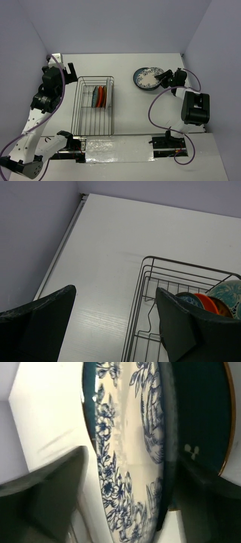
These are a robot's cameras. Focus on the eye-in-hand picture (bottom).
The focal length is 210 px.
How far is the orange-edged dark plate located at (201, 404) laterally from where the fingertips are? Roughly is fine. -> 56mm right
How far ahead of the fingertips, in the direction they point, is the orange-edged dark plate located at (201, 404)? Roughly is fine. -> About 35mm
